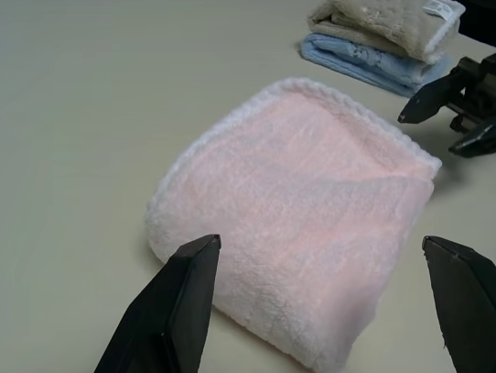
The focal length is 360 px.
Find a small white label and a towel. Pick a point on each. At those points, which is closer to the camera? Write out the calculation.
Small white label: pixel (436, 7), depth ≈ 41.4 cm
Towel: pixel (312, 190), depth ≈ 21.1 cm
Comparison: 21.1 < 41.4
Answer: towel
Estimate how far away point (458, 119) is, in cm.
31.8
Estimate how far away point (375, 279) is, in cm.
18.4
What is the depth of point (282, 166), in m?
0.217
